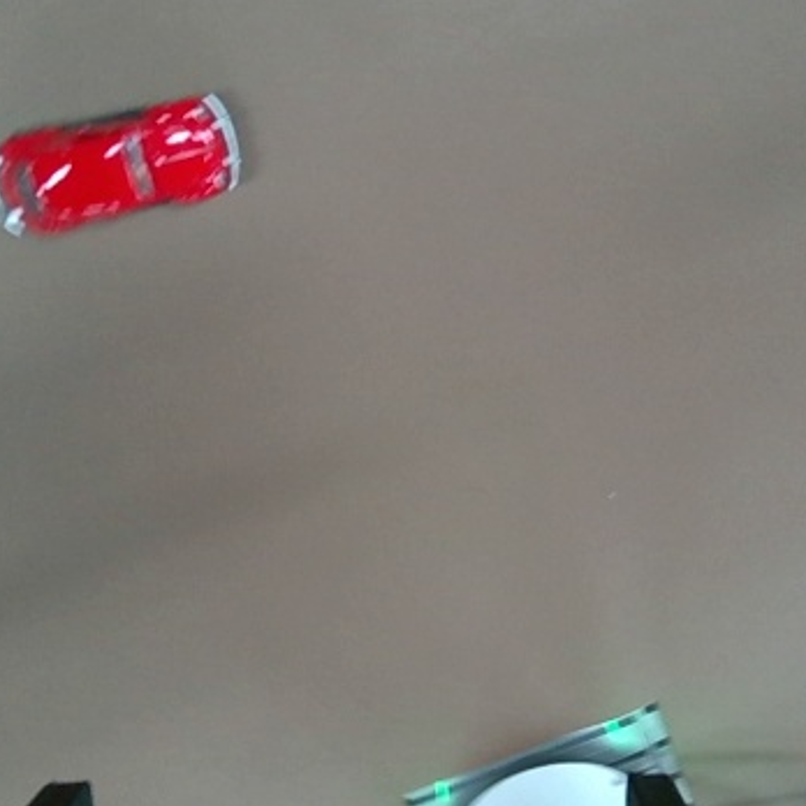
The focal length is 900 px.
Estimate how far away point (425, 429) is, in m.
0.493
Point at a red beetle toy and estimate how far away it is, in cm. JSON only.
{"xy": [61, 177], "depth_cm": 39.0}
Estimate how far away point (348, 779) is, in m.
0.610
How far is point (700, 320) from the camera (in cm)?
48.6
